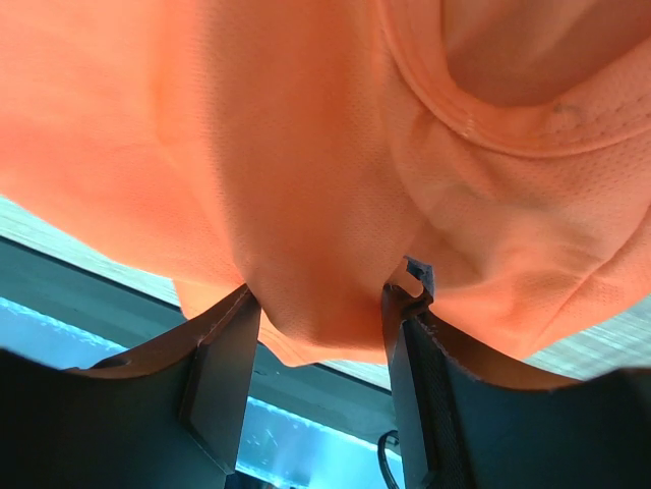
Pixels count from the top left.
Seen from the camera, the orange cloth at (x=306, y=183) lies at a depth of 0.12 metres.
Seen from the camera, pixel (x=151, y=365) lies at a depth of 0.07 metres.
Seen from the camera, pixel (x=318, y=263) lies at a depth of 0.13 metres.
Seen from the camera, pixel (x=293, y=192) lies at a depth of 0.12 metres.
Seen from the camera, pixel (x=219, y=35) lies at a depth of 0.09 metres.
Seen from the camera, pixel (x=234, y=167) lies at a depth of 0.12 metres.
